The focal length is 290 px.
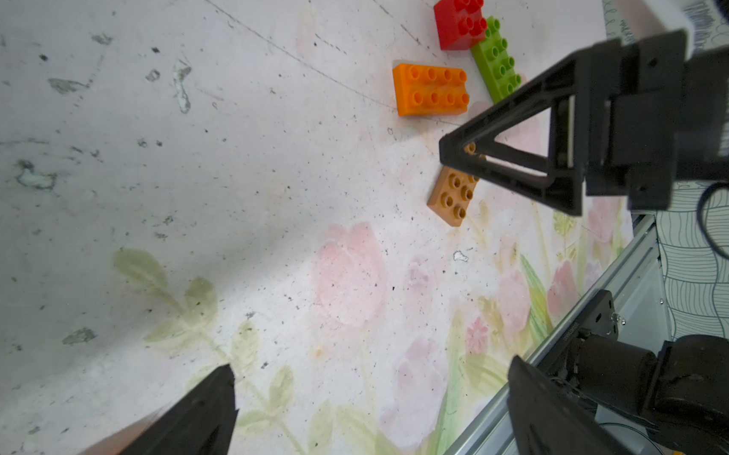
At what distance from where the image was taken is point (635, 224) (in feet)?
1.552

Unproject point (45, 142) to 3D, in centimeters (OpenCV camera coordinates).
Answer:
(-13.0, -3.3, 12.0)

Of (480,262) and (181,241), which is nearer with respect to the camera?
(181,241)

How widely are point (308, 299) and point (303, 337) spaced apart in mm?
21

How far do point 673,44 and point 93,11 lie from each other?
0.785 ft

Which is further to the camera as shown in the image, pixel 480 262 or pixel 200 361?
pixel 480 262

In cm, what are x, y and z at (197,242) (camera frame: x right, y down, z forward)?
(-8.4, 0.7, 14.8)

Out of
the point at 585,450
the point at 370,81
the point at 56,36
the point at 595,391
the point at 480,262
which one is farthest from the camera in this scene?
the point at 595,391

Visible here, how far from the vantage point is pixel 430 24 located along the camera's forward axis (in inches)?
8.67

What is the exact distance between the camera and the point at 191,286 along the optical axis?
14.8cm

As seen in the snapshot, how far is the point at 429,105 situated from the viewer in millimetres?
208

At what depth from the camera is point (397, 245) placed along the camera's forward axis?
0.210 m

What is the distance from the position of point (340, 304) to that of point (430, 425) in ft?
0.426

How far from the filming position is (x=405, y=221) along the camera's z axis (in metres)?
0.213

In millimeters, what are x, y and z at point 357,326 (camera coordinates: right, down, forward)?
(-5, 62, 195)

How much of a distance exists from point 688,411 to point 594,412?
95mm

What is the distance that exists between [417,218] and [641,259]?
0.462m

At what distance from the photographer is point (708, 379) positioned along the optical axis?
0.729 feet

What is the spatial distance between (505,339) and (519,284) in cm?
5.3

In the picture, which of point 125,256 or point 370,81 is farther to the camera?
point 370,81

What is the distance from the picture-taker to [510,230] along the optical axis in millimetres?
277

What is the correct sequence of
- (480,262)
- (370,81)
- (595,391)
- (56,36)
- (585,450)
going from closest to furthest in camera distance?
(585,450) < (56,36) < (370,81) < (480,262) < (595,391)

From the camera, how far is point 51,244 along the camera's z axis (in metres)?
0.123
